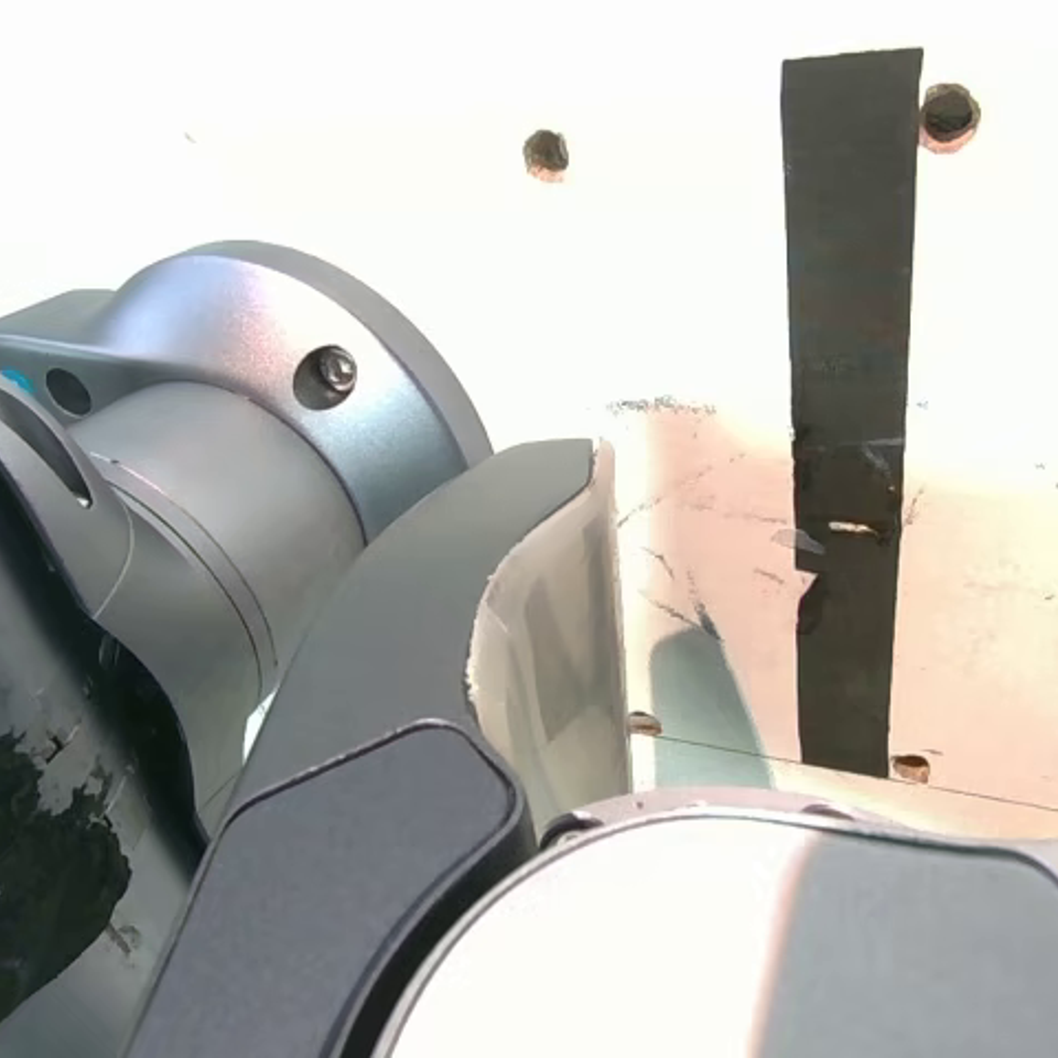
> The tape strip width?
0.020 m
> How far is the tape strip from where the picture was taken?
0.154 m
